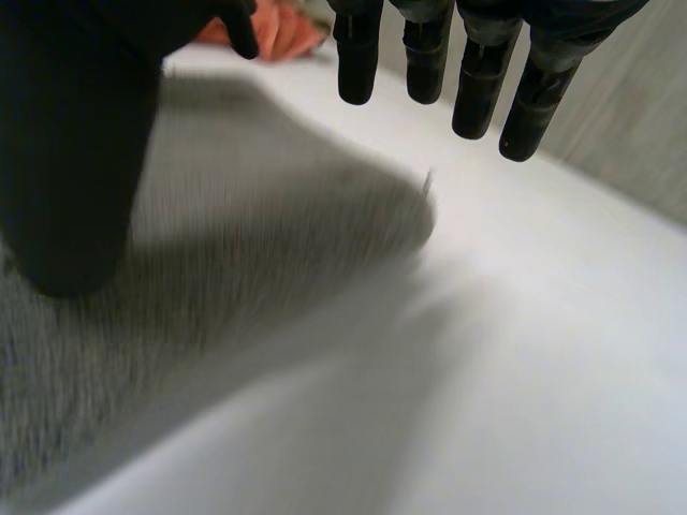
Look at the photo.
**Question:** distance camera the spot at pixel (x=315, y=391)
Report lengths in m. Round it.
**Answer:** Approx. 0.15 m

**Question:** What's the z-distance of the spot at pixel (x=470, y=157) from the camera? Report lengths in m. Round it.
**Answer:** Approx. 0.39 m

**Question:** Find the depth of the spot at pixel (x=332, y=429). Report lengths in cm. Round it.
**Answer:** Approx. 14 cm

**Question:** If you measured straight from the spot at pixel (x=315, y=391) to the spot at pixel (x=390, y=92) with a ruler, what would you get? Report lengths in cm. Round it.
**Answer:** Approx. 42 cm

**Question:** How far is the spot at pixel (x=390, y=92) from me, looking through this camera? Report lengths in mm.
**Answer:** Approx. 491 mm

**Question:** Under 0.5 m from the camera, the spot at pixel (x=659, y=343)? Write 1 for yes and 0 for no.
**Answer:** 1

